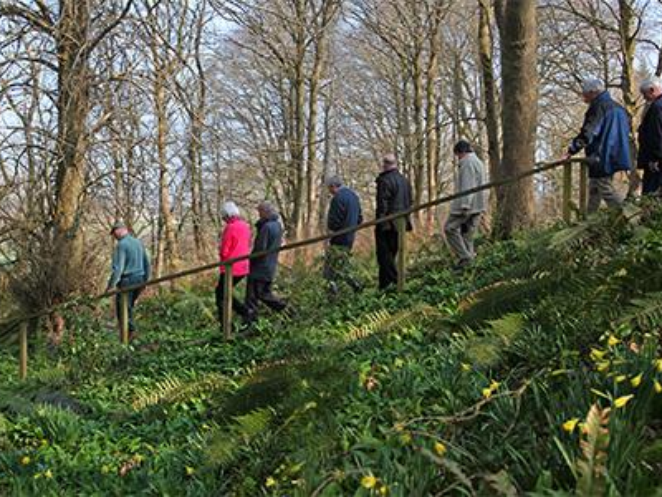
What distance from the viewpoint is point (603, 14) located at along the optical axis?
84.9ft

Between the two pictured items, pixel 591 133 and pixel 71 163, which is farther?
pixel 71 163

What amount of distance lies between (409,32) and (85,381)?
17.7m

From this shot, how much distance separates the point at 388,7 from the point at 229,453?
21.4 metres

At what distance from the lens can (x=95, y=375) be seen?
8.22m

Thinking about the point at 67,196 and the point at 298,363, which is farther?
the point at 67,196

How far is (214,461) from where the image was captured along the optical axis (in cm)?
386

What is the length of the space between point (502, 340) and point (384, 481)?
151cm

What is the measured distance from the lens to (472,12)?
23796mm

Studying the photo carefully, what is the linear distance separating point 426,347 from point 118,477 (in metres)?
2.19

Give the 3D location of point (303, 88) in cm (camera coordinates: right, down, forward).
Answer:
(-79, -459, 2184)

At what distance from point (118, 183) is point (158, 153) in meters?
0.97

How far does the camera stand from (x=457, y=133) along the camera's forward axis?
101 ft

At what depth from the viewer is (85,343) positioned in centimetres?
952

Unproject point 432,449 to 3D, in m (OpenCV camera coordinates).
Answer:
(0.40, 0.79, 3.00)

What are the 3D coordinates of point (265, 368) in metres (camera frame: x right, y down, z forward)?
(-0.43, 0.79, 4.98)

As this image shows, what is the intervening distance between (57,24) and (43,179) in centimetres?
251

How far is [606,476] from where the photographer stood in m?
2.27

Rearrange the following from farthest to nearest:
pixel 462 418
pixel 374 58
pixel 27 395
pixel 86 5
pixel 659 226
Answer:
pixel 374 58
pixel 86 5
pixel 27 395
pixel 659 226
pixel 462 418

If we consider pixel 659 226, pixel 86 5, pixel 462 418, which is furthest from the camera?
pixel 86 5

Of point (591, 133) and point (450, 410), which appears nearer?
point (450, 410)

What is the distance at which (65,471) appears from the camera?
4.44 m

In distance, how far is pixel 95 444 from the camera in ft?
16.7
